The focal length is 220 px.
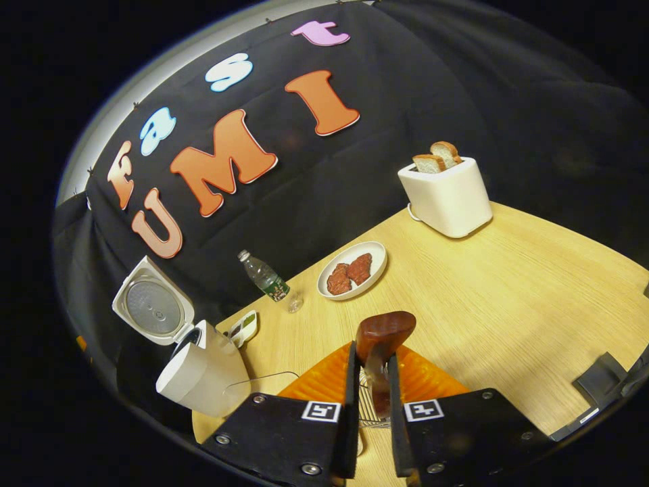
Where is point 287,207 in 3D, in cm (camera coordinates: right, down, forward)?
(-12.9, -13.6, 73.5)

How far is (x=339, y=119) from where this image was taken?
608 millimetres

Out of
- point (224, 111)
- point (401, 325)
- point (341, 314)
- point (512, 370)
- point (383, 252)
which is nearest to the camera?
point (401, 325)

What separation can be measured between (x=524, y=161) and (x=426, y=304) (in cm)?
68.1

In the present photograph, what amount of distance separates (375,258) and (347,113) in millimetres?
536

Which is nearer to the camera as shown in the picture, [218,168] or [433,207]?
[433,207]

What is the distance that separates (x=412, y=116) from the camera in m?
0.583

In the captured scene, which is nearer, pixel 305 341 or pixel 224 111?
pixel 305 341

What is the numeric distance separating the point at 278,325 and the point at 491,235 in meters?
0.567

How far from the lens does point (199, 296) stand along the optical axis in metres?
0.885

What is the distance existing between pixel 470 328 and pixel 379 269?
0.247 m

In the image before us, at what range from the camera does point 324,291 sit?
533 mm

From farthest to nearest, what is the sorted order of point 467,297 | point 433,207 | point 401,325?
point 433,207 → point 467,297 → point 401,325

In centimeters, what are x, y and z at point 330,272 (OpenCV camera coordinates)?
(1.4, 9.0, 59.2)

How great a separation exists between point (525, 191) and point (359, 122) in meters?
0.665

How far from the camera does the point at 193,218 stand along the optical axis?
730mm

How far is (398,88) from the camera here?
0.536 metres

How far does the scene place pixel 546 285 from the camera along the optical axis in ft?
0.564

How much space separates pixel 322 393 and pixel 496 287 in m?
0.297

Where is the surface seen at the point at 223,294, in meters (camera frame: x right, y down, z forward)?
(-0.461, 0.248, 0.880)

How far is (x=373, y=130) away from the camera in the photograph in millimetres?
624

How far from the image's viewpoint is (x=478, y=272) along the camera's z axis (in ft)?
0.938
